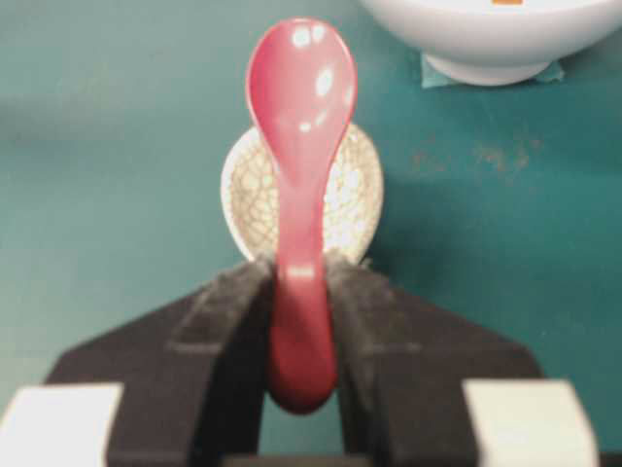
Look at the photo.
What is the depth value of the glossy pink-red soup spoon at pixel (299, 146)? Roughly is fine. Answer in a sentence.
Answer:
I'd estimate 17 cm.
